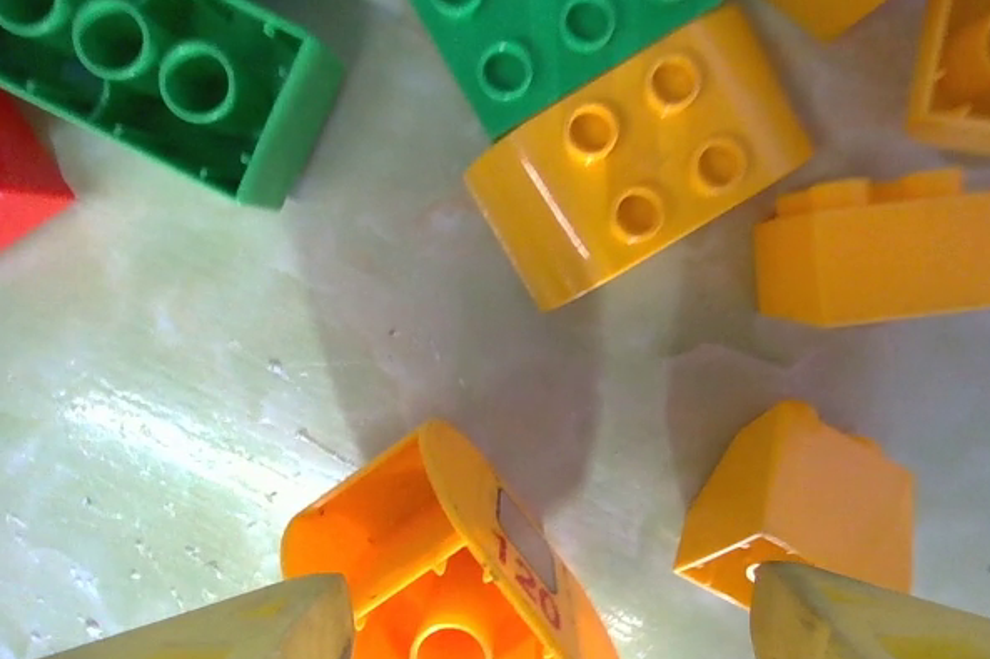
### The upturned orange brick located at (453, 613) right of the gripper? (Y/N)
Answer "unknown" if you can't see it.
N

